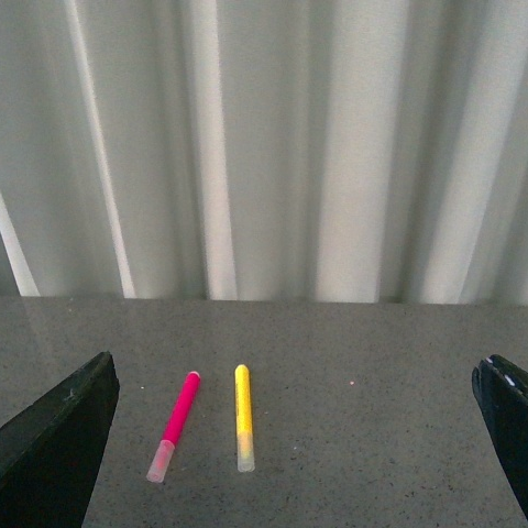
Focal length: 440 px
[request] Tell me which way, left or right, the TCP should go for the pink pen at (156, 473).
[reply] left
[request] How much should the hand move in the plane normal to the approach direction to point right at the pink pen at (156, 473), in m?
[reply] 0.097m to the left, then 0.292m down
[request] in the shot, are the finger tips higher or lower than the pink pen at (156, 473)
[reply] higher
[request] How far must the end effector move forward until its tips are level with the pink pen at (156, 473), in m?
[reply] ~0.176m
